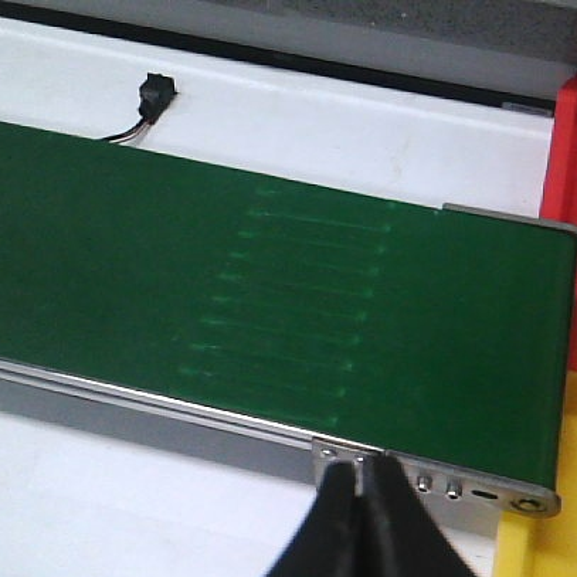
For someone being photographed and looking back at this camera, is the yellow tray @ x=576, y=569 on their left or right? left
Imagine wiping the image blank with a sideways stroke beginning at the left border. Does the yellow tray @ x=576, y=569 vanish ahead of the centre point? no
